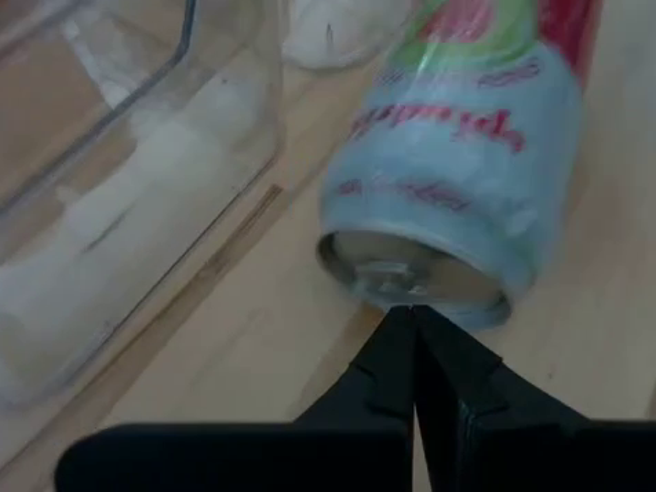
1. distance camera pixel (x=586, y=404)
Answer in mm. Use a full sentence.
The distance between the lens and pixel (x=586, y=404) is 134 millimetres.
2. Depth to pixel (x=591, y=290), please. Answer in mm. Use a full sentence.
Pixel (x=591, y=290) is at a depth of 150 millimetres.
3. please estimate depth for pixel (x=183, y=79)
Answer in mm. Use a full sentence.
Seen from the camera, pixel (x=183, y=79) lies at a depth of 200 millimetres.
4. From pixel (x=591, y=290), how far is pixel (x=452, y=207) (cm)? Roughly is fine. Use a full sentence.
distance from pixel (x=591, y=290) to pixel (x=452, y=207) is roughly 9 centimetres
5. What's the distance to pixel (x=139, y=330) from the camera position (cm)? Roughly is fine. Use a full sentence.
The distance between the lens and pixel (x=139, y=330) is 15 centimetres.
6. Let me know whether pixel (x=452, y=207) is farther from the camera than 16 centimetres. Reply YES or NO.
NO
